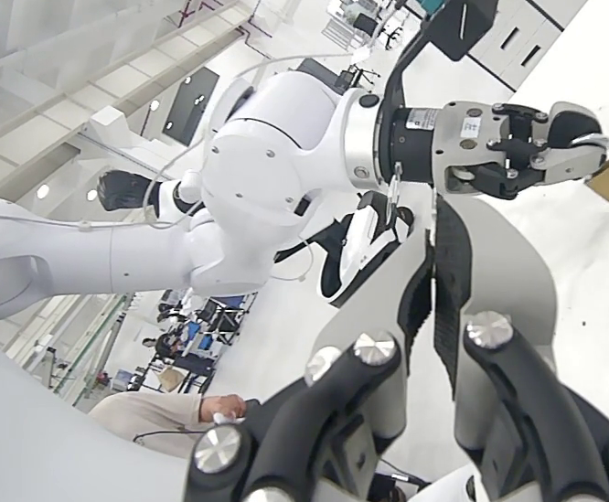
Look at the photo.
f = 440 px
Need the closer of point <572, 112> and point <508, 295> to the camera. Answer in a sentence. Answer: Point <508, 295> is the nearer one.
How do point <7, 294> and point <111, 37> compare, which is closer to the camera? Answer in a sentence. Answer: Point <7, 294> is closer.
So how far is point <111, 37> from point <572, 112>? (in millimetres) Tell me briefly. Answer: 5938 millimetres
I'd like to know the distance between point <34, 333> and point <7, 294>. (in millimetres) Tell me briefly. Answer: Best guess: 5338 millimetres.
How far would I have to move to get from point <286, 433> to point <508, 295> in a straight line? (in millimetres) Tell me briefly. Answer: ~53 millimetres
